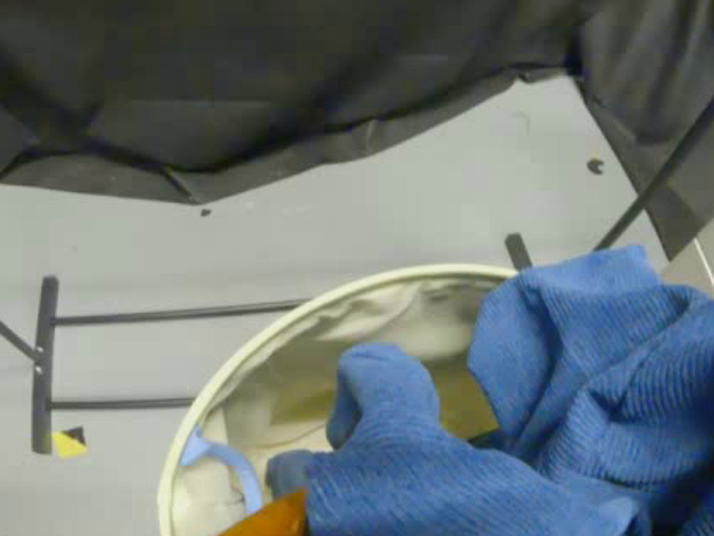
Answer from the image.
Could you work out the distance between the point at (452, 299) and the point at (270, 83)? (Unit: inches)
approx. 25.6 inches

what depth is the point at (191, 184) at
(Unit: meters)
approx. 0.927 meters

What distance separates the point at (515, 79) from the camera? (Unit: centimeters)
approx. 120.5 centimeters

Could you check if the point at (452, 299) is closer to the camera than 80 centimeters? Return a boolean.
true

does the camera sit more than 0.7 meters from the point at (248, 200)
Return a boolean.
true

